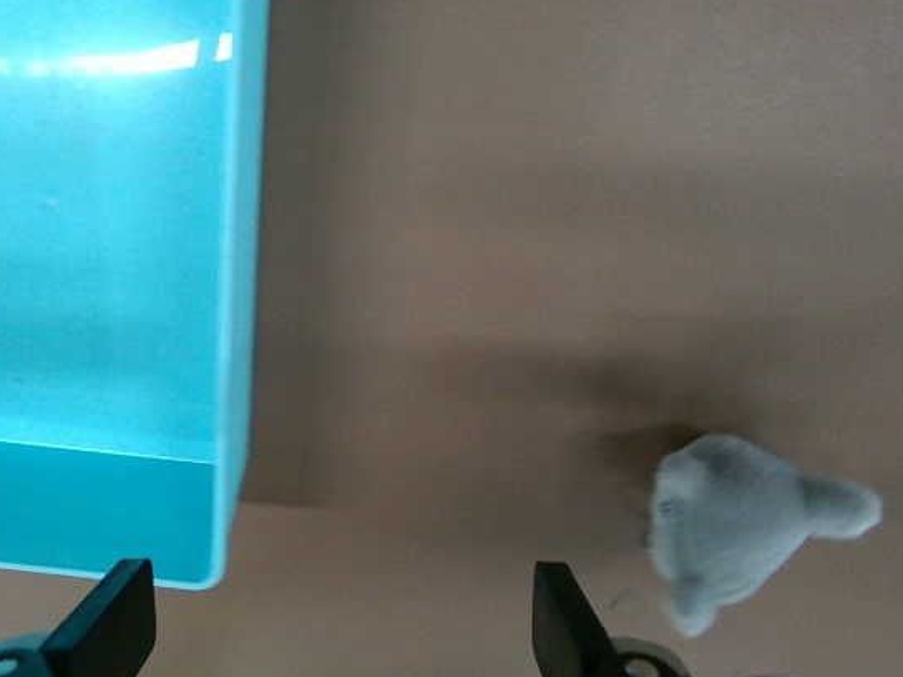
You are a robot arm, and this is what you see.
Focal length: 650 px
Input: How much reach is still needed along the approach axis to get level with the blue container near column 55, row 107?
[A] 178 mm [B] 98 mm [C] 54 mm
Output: A
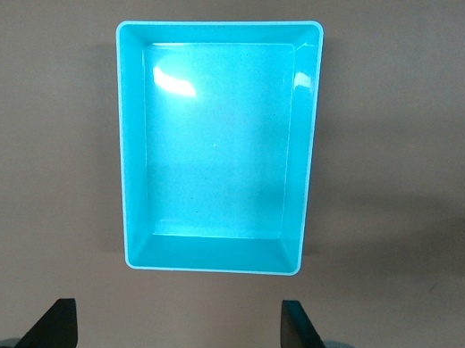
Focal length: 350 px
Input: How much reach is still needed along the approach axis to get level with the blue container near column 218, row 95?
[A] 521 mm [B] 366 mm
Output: B
